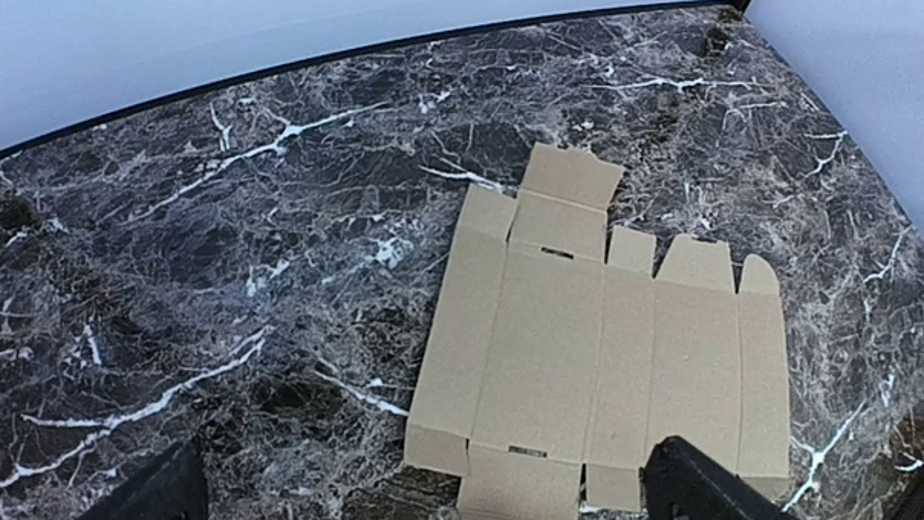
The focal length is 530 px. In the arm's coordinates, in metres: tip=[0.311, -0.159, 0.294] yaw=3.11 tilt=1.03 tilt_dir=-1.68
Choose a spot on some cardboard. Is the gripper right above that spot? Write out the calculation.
Cardboard: at (572, 355)
Spot straight below the gripper: (384, 509)
Error right in the image ~ 0.150 m
Error up in the image ~ 0.117 m
Image right, in the arm's axes = (cos(yaw), sin(yaw)) = (cos(3.11), sin(3.11)) = (-1.000, 0.032)
Image up, in the arm's axes = (-sin(yaw), cos(yaw)) = (-0.032, -1.000)
Move = error right * image right + error up * image up = 0.150 * (-1.000, 0.032) + 0.117 * (-0.032, -1.000) = (-0.154, -0.112) m
Goal = tip + move = (0.311, -0.159) + (-0.154, -0.112) = (0.157, -0.271) m
Length of the move = sqrt((-0.154)**2 + (-0.112)**2) = 0.190 m
Lined up (within 0.02 m)? 0.190 >= 0.02, so no
